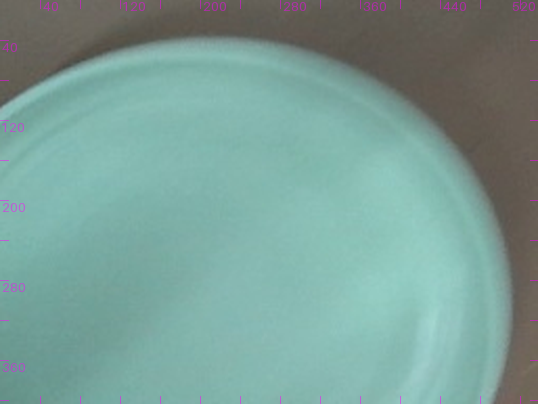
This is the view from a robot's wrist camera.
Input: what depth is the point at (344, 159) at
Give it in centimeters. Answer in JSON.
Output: {"answer_cm": 27.3}
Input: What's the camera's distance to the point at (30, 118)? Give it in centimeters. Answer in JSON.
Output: {"answer_cm": 25.0}
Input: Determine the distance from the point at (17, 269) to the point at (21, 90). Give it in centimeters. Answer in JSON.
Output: {"answer_cm": 5.7}
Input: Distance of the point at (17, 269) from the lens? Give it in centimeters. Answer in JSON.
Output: {"answer_cm": 27.1}
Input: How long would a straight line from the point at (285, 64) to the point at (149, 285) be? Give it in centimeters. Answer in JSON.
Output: {"answer_cm": 8.8}
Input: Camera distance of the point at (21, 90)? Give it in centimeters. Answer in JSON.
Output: {"answer_cm": 26.5}
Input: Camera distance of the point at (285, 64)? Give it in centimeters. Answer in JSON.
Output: {"answer_cm": 25.4}
